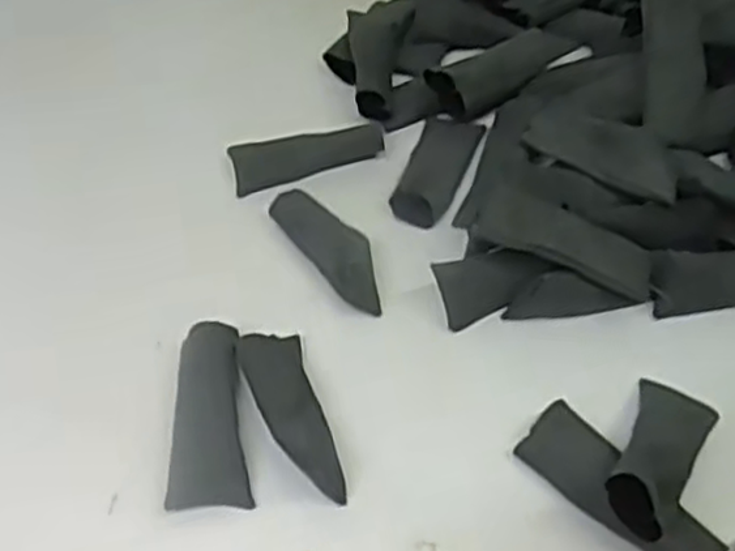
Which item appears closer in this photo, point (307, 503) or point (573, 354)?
point (307, 503)

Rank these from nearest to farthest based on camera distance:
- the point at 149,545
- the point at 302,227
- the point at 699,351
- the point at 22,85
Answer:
1. the point at 149,545
2. the point at 699,351
3. the point at 302,227
4. the point at 22,85

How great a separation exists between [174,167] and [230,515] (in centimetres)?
41.7

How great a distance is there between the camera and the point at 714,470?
18.66 inches

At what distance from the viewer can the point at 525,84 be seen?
0.640m

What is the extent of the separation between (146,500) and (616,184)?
33.6cm

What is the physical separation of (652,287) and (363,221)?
181 millimetres

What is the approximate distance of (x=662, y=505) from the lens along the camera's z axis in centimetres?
41.2

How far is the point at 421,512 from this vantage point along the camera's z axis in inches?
17.76

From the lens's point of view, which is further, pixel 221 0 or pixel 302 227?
pixel 221 0

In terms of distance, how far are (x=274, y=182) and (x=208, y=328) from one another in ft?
0.478

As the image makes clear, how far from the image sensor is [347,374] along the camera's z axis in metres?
0.507

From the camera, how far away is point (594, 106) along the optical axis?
59.9cm

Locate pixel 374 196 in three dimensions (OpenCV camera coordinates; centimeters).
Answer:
(0.4, -5.2, 59.2)

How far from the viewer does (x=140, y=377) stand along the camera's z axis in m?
0.508

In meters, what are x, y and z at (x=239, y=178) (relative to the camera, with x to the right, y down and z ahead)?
(-0.088, -0.067, 0.612)

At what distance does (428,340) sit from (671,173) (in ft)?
0.597

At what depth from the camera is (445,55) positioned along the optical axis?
2.303 ft

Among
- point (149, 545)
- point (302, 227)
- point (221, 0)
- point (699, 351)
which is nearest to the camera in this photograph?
point (149, 545)

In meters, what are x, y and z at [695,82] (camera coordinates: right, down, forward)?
(0.211, -0.124, 0.583)

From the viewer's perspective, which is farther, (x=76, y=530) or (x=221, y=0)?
(x=221, y=0)

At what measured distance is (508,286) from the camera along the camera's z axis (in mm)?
524

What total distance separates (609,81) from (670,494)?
0.288 meters
